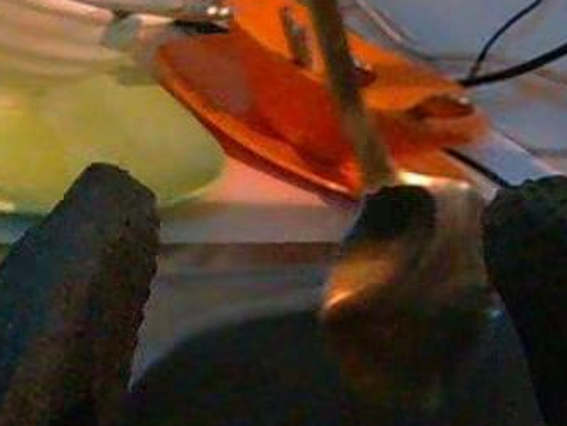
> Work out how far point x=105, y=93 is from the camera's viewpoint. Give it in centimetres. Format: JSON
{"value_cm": 34.1}
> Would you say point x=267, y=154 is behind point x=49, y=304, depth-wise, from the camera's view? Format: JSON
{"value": true}
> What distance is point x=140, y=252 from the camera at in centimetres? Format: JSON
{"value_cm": 8.9}
